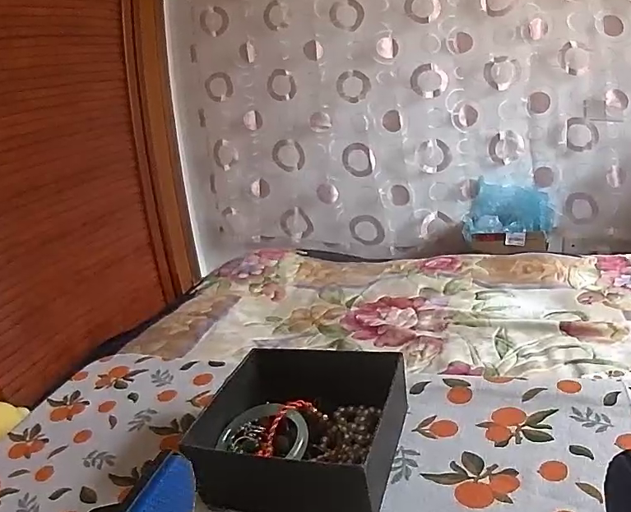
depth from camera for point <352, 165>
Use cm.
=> 220.1 cm.
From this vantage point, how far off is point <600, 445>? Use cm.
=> 30.4 cm.
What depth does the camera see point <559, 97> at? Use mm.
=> 1826 mm.
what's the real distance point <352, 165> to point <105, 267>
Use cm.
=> 125.4 cm.
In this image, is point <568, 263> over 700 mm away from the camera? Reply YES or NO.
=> YES.
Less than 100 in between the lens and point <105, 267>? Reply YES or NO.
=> YES.
